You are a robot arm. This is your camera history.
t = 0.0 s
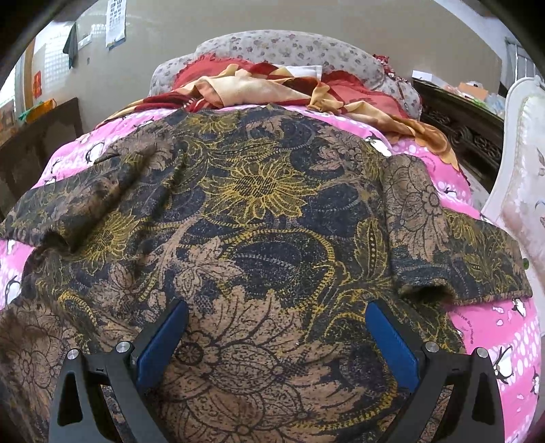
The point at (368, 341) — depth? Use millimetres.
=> 105mm
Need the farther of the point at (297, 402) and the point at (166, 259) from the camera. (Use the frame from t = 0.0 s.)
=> the point at (166, 259)
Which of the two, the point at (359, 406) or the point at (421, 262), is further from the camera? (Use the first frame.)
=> the point at (421, 262)
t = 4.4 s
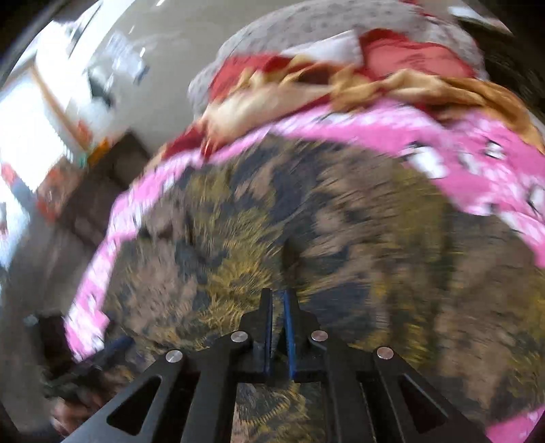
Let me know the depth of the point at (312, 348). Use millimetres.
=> 73mm
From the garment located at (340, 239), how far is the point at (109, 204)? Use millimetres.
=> 2078mm
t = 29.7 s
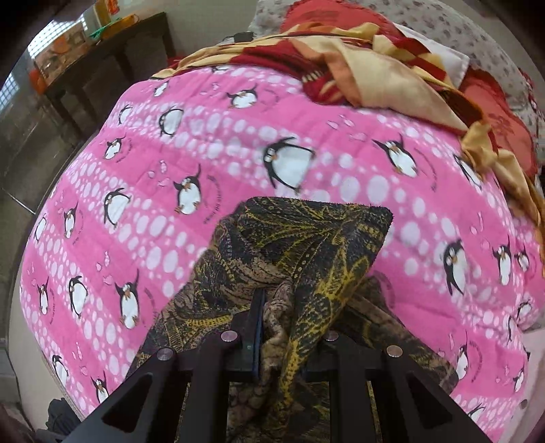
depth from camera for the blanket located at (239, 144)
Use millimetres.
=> 202mm
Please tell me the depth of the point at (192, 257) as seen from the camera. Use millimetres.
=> 192mm
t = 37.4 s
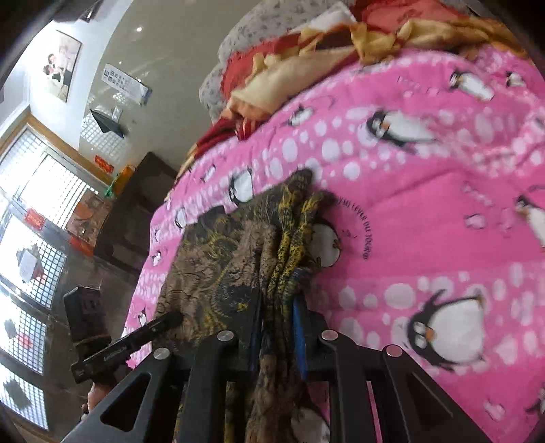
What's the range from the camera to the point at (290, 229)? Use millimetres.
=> 139mm
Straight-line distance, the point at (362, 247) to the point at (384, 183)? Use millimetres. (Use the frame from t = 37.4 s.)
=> 47mm
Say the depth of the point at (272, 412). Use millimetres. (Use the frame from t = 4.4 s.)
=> 113mm
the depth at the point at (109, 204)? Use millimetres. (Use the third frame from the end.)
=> 1477mm
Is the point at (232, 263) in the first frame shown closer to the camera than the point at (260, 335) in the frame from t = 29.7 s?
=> no
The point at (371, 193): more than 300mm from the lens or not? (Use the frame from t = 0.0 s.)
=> no
